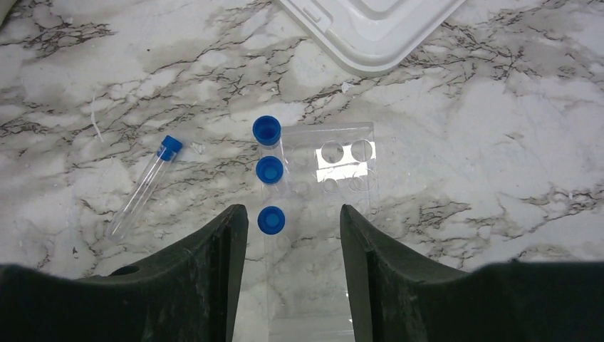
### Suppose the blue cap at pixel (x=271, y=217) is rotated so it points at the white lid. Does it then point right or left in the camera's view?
right

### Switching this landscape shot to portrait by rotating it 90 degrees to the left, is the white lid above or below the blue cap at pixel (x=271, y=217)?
above

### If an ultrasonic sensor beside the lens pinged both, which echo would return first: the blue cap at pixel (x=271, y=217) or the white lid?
the blue cap

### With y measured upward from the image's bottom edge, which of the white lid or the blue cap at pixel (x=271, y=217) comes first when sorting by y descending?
the white lid

